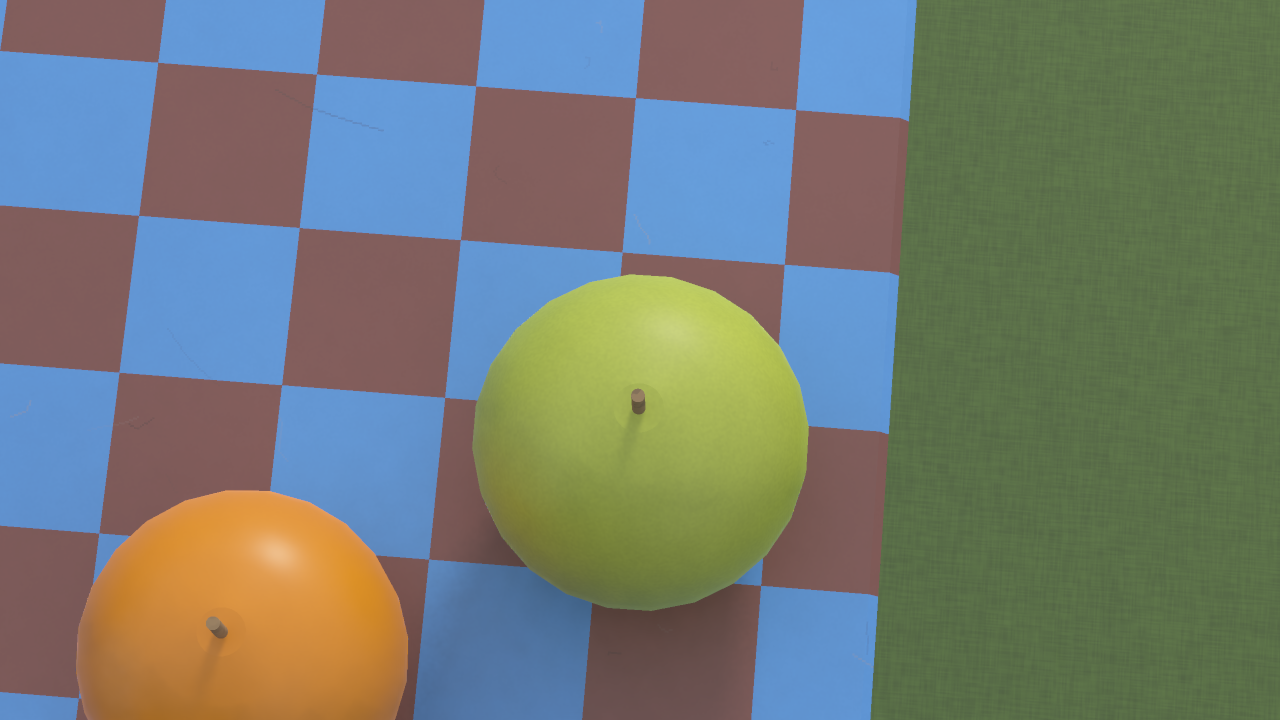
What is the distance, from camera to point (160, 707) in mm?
557

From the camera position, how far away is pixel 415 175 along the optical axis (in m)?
0.64

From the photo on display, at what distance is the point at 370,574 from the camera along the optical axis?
0.57m

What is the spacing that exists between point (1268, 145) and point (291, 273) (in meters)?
1.00

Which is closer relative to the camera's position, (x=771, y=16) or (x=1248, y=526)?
(x=771, y=16)

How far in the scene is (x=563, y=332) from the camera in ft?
1.88

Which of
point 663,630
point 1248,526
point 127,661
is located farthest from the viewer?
point 1248,526

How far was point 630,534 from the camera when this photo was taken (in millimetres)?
565

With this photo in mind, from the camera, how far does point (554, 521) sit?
56.8 centimetres

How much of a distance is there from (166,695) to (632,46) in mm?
174

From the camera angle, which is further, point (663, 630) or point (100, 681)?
point (663, 630)

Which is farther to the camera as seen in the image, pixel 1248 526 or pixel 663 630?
pixel 1248 526

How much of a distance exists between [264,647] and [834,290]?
14.6 centimetres

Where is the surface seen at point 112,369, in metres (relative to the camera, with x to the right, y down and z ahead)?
(-0.107, 0.002, 0.627)

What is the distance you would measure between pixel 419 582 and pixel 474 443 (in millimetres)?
43

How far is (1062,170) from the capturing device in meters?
1.54

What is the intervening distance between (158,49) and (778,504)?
0.17 m

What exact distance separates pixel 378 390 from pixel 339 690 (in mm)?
84

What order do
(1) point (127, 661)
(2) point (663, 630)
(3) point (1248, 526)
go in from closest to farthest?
(1) point (127, 661)
(2) point (663, 630)
(3) point (1248, 526)

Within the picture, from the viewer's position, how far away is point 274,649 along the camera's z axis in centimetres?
55.6

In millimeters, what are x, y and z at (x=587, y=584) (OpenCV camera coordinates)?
(-10, 42, 577)

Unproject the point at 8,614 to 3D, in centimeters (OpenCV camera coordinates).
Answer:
(-12.6, 5.1, 61.6)

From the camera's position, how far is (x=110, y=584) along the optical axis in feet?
1.86
